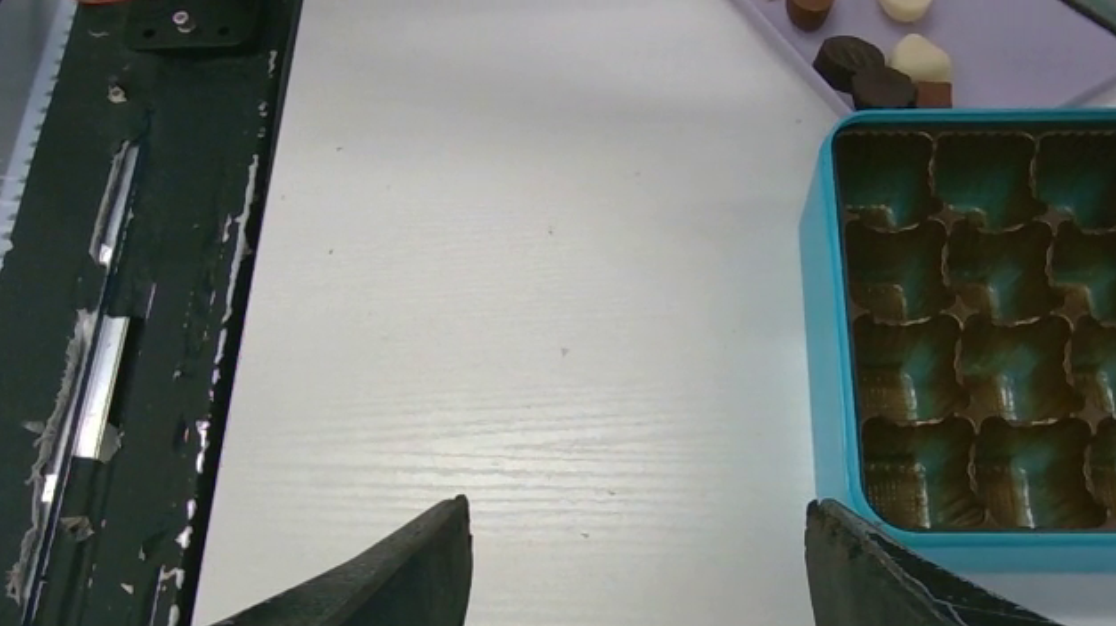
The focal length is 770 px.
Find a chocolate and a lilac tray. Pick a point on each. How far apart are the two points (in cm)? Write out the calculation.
Chocolate: pixel (844, 56), depth ~ 38.3 cm
Lilac tray: pixel (1038, 59), depth ~ 39.6 cm
Gap across the image ~ 10.5 cm
Depth gap = 39.6 - 38.3 = 1.3 cm
Distance = sqrt(gap across the image**2 + depth gap**2) = sqrt(10.5**2 + 1.3**2) = 10.6 cm
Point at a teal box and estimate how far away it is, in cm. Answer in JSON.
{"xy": [1084, 408], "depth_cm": 29.0}
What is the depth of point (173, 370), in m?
0.35
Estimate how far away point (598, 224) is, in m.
0.37
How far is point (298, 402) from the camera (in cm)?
34.3
